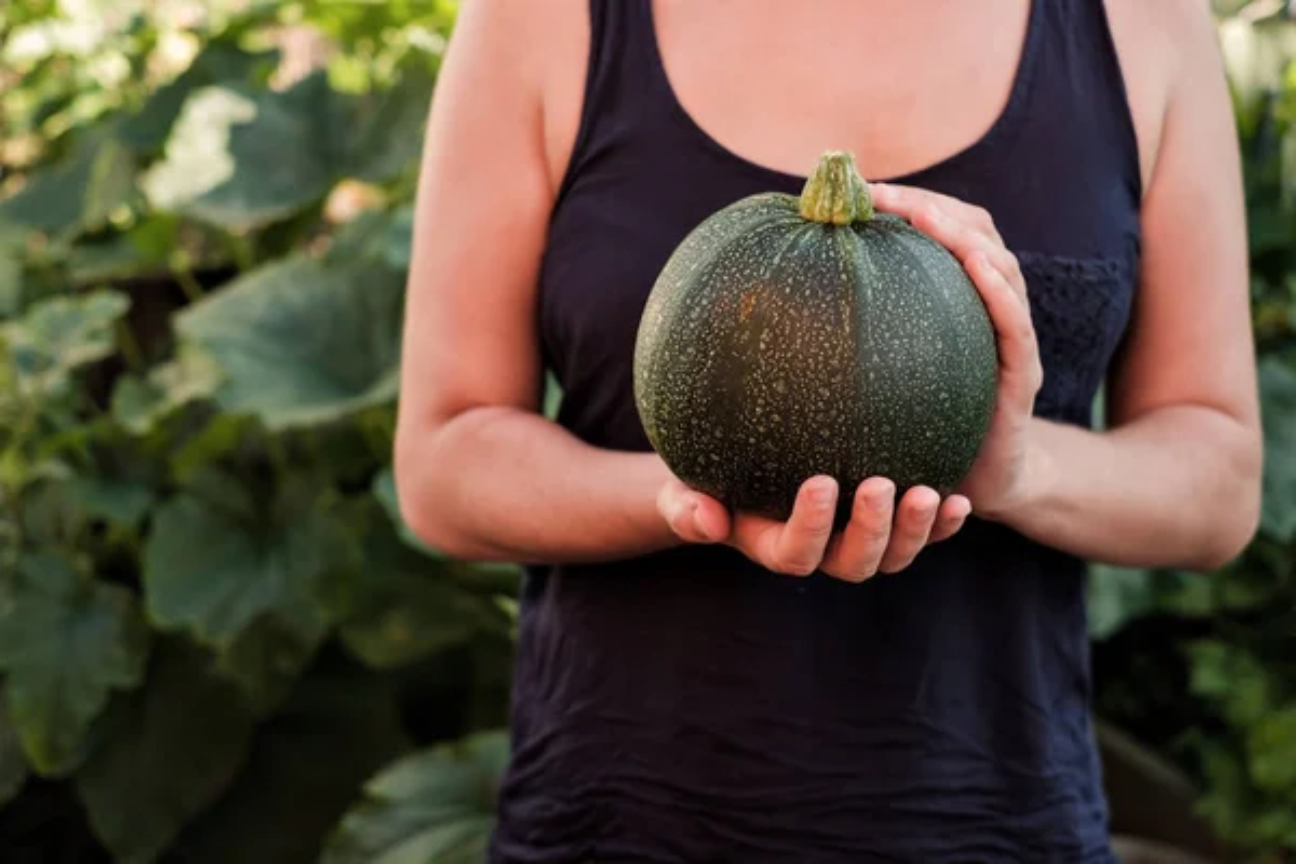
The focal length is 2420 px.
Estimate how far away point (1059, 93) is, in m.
1.186
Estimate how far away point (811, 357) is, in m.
1.040
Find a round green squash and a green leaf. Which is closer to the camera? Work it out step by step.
Round green squash: pixel (815, 351), depth ≈ 104.1 cm
Green leaf: pixel (303, 340), depth ≈ 216.5 cm
Compare the depths: 104.1 < 216.5
Answer: round green squash
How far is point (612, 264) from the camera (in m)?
1.176
